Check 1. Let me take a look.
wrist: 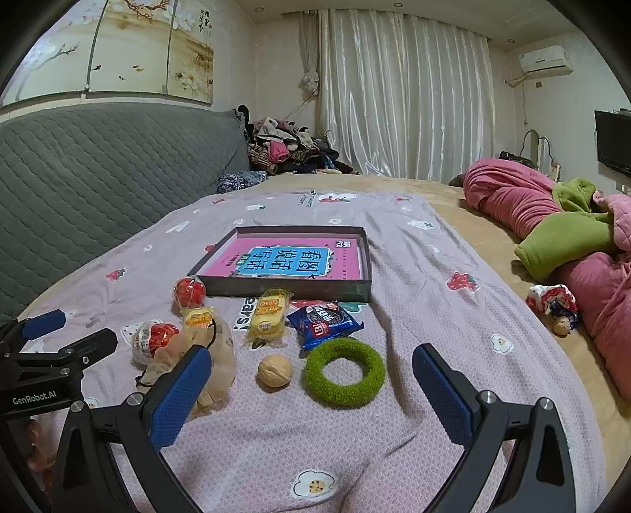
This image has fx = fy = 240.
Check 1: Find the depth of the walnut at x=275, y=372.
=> Estimated at 20.9 cm.
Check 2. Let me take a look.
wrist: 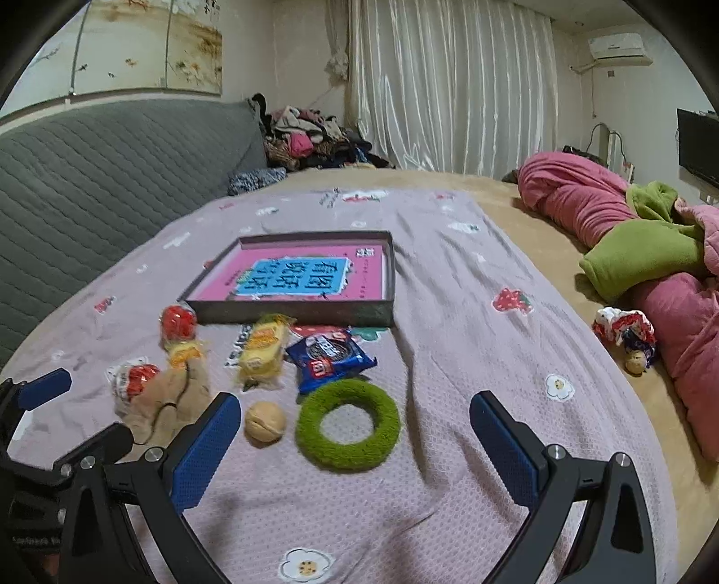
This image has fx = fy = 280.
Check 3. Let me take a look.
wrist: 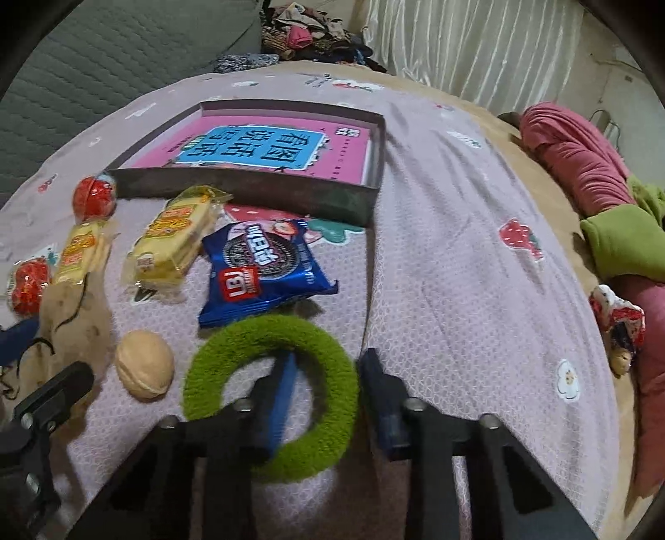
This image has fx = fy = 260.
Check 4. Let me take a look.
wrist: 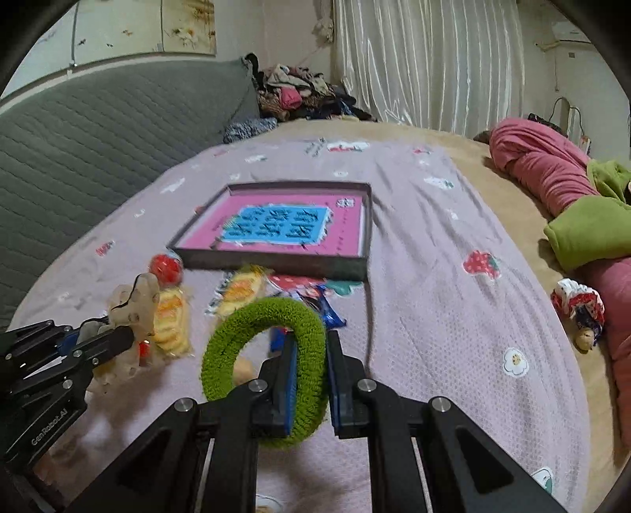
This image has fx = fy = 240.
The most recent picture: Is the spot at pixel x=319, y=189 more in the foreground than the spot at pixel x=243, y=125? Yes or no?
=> yes
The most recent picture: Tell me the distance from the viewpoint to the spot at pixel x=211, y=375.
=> The camera is 11.5 cm from the spot at pixel x=211, y=375.
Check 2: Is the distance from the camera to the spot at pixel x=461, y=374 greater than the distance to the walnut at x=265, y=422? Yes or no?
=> yes
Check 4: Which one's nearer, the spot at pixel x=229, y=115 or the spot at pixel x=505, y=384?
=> Looks like the spot at pixel x=505, y=384.
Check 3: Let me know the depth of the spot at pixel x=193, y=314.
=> Estimated at 12.6 cm.
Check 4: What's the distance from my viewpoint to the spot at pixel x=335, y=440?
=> Roughly 15.1 cm from the viewpoint.
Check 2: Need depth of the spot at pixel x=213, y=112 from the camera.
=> The camera is 100.9 cm from the spot at pixel x=213, y=112.
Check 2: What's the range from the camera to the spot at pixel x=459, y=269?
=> The depth is 41.4 cm.
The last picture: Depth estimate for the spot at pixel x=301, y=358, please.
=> 10.0 cm or so.
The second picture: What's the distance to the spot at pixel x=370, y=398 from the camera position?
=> 21.1 cm from the camera.
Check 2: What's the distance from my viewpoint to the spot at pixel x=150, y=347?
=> Close to 28.8 cm.
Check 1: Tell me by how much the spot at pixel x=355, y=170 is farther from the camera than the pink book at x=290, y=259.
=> Looks like 170.7 cm.
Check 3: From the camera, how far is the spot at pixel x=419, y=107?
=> Around 45.8 cm.
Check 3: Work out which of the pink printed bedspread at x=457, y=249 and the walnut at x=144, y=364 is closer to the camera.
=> Closer: the walnut
